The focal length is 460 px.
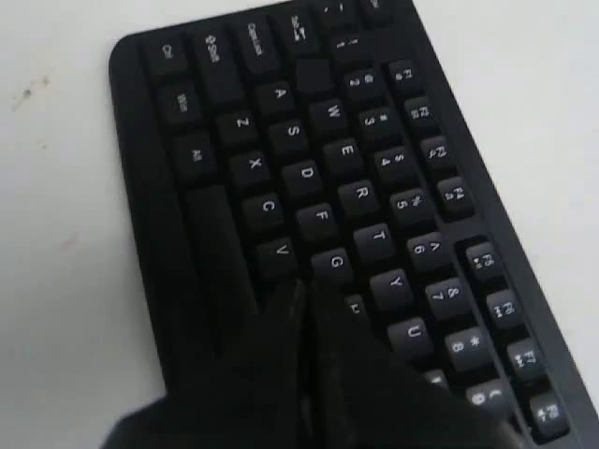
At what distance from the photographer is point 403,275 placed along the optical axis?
17.5cm

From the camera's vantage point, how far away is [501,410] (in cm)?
16.4

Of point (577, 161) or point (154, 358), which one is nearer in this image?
point (154, 358)

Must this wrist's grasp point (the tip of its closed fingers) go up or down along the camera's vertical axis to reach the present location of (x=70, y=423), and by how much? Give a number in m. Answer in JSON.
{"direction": "down", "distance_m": 0.046}

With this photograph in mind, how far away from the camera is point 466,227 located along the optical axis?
0.19m

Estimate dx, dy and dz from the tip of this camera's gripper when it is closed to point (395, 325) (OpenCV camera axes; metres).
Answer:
(0.034, 0.010, 0.050)

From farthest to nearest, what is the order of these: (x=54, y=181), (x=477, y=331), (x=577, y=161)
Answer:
(x=577, y=161) > (x=54, y=181) > (x=477, y=331)

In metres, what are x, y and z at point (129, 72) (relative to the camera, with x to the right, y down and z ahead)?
(-0.072, -0.057, 0.197)

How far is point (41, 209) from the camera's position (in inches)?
7.55

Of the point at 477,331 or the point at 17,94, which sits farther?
the point at 17,94

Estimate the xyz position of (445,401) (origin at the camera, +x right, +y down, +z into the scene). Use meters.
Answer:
(0.019, 0.026, 0.061)

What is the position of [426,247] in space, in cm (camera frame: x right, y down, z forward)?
(4.9, 1.6, 17.9)

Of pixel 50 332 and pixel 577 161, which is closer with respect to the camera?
pixel 50 332

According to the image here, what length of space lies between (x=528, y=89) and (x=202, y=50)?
6.25 inches

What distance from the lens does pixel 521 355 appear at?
6.65 inches

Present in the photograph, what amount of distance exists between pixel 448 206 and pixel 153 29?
0.518 feet

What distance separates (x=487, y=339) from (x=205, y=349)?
10.3 centimetres

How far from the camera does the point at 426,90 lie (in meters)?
0.20

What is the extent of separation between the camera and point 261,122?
0.627ft

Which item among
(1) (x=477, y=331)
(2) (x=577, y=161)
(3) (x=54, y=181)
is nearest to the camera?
(1) (x=477, y=331)

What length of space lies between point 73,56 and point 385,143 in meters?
0.15

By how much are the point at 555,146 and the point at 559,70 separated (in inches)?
1.68

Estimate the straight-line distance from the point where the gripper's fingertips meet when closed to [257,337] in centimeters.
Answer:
3.8

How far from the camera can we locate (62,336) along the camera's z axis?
17.9 cm

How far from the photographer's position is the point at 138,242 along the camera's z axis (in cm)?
18.1

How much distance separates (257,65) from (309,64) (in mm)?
22

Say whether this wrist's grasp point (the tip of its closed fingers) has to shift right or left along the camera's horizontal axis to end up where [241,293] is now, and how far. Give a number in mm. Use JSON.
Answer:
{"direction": "left", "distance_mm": 23}
